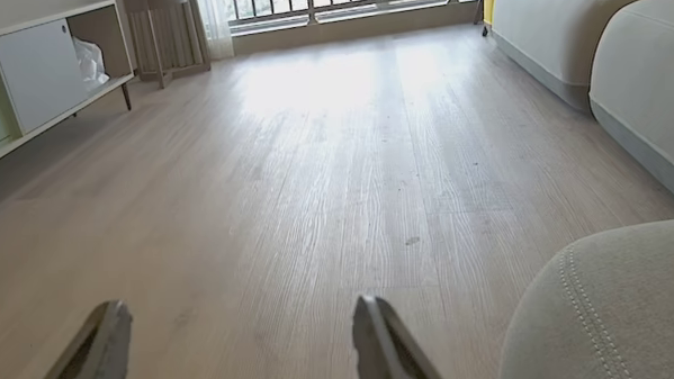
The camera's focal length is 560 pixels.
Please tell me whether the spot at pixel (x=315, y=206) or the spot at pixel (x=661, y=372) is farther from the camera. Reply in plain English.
I'd go with the spot at pixel (x=315, y=206).
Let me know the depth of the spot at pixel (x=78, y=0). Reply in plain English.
Somewhere near 2.63 metres.
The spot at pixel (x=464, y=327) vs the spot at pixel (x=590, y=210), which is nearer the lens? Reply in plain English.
Going with the spot at pixel (x=464, y=327).
